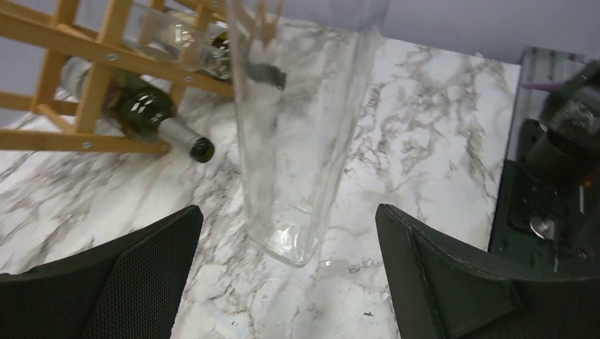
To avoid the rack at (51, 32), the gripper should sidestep right.
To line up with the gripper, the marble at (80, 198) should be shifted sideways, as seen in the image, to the right.
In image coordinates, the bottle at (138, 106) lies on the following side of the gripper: left.
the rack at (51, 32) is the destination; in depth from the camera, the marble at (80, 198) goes closer
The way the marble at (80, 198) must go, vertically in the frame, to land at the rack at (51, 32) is up.
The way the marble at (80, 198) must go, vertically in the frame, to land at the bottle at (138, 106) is up.
